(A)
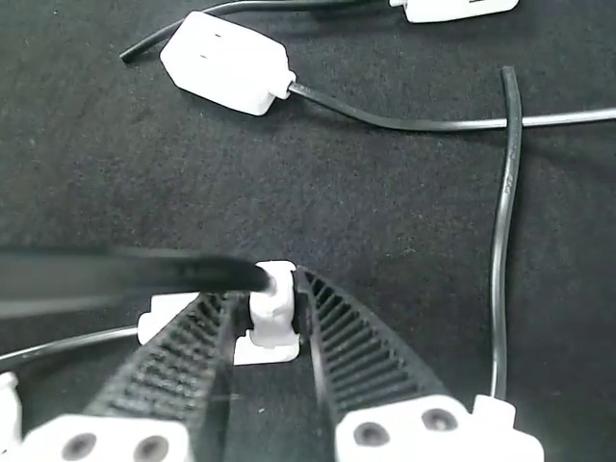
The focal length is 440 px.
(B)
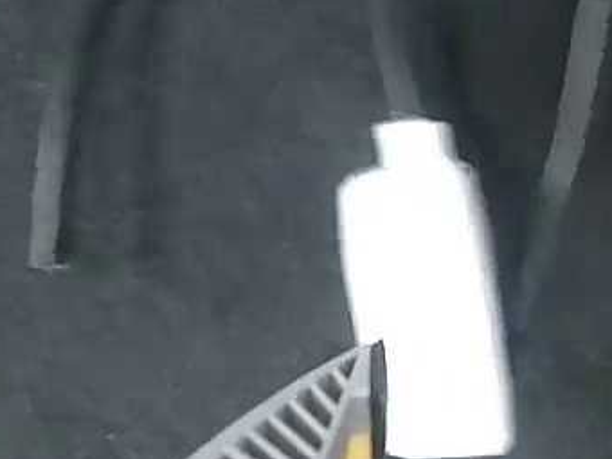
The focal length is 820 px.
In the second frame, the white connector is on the right.
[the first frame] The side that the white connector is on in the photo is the left.
